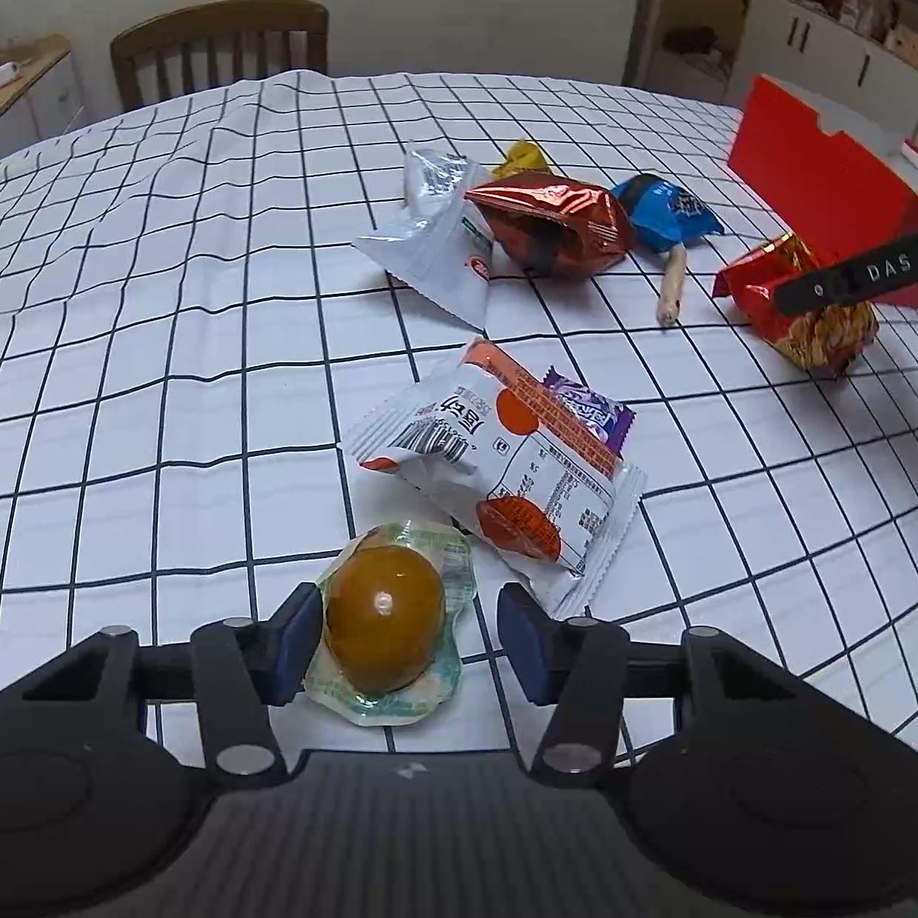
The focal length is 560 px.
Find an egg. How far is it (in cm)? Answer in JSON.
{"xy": [384, 599], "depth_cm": 15.2}
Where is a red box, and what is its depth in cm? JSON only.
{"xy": [831, 186], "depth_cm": 29.9}
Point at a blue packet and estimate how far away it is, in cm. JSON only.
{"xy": [666, 213], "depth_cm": 28.0}
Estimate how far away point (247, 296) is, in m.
0.270
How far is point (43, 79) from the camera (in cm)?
62.0
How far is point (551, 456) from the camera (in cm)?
18.2
